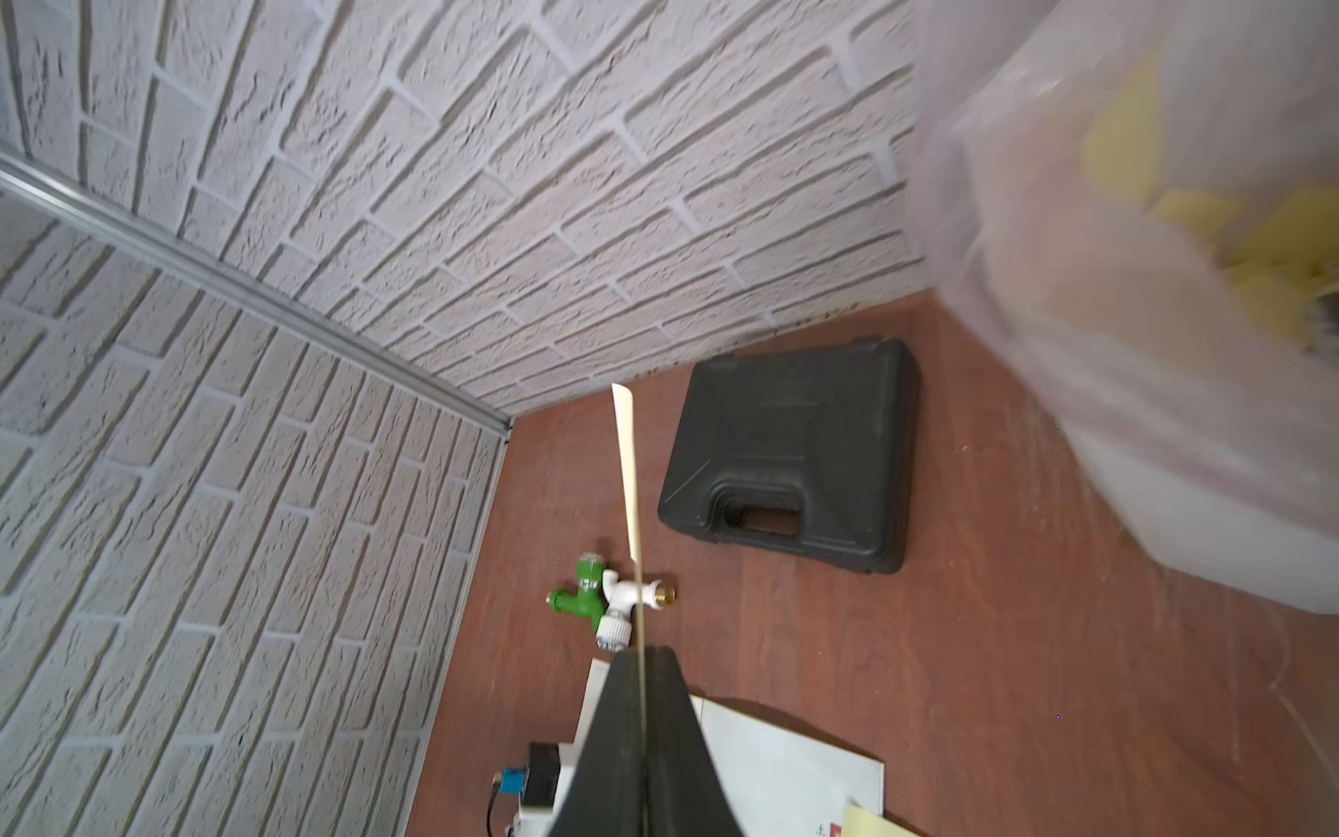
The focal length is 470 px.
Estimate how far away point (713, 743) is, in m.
0.448
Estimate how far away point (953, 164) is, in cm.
17.9
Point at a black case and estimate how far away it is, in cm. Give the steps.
Pixel: (788, 475)
Edges: (779, 551), (797, 351)
Apparent size = sqrt((797 - 779)**2 + (551 - 351)**2) = 201 px
Actual size ~ 18.3 cm
Depth = focal length * actual size / apparent size = 470 * 18.3 / 201 = 42.8 cm
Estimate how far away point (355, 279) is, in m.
0.676
